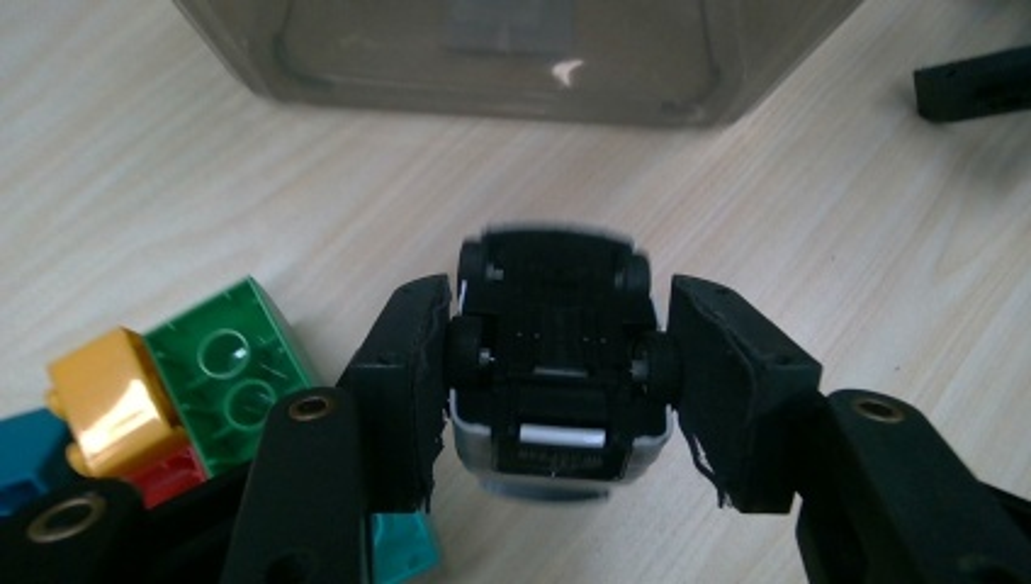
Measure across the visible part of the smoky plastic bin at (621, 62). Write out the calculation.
Physical span ≈ 18.9 cm
Opposite edges: (227, 63), (796, 63)
Apparent span = 796 − 227 = 569 px
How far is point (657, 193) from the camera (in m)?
0.19
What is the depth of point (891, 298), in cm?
18.4
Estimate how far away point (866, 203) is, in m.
0.20
